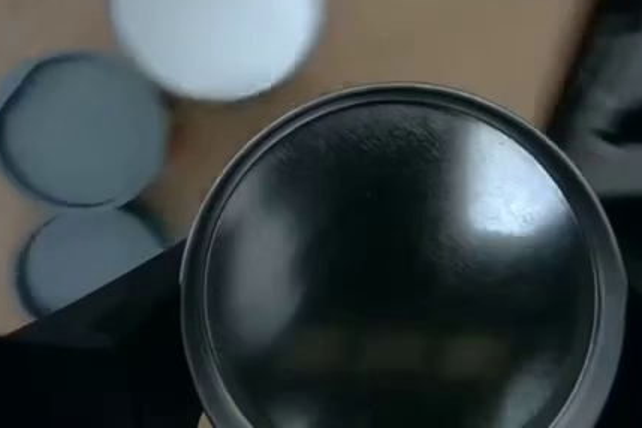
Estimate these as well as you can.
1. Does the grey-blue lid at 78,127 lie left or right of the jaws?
left
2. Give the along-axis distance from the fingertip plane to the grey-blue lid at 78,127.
3.3 inches
